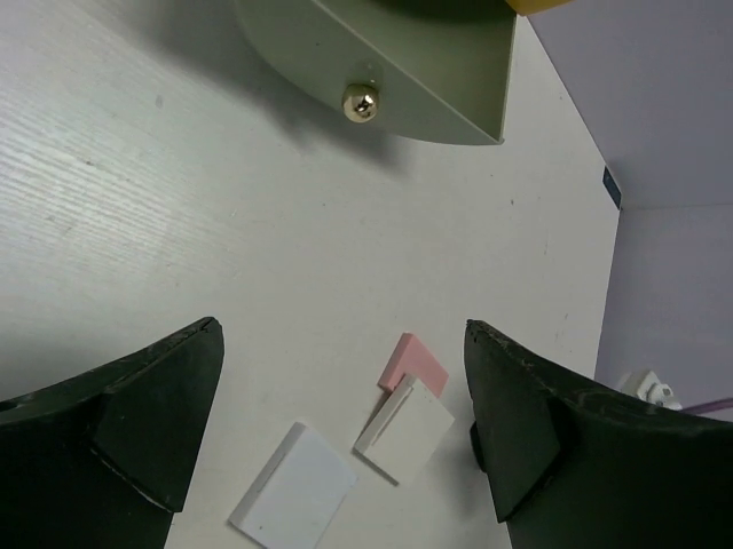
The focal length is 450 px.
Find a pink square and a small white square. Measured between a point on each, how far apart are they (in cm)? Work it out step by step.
Pink square: at (414, 359), depth ≈ 39.1 cm
Small white square: at (403, 435), depth ≈ 37.2 cm
Gap across the image ≈ 6.0 cm
Depth gap = 39.1 - 37.2 = 1.9 cm
Total distance = sqrt(gap across the image^2 + depth gap^2) = sqrt(6.0^2 + 1.9^2) = 6.3 cm
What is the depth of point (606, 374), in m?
0.795
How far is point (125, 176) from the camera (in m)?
0.231
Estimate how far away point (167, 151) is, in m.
0.246
